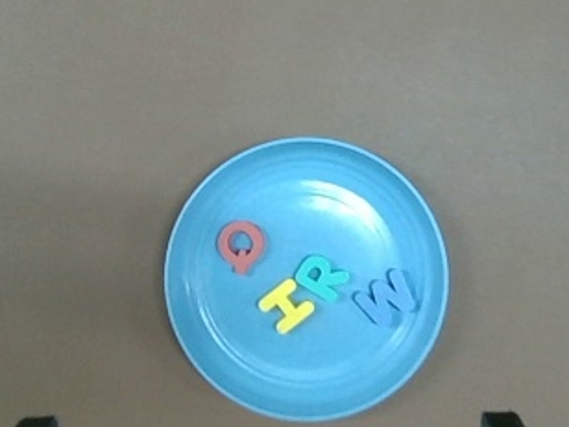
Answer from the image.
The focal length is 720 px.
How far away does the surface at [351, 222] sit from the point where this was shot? 512 mm
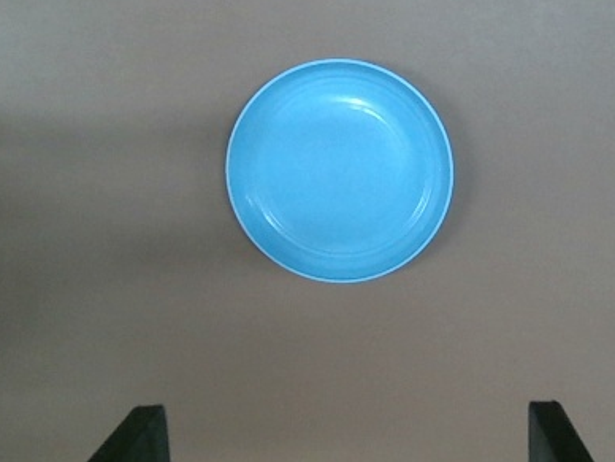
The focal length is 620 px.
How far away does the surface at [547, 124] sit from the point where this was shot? 515 mm
